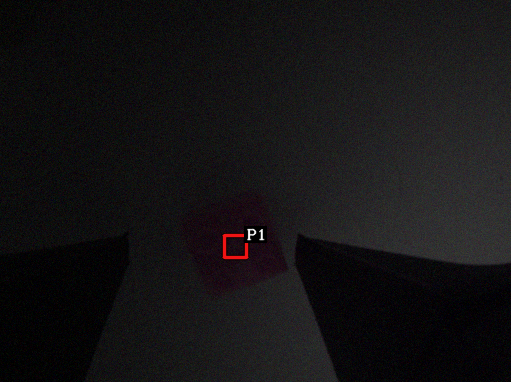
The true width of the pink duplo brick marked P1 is 3.1 cm.
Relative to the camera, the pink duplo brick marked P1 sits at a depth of 10.8 cm.
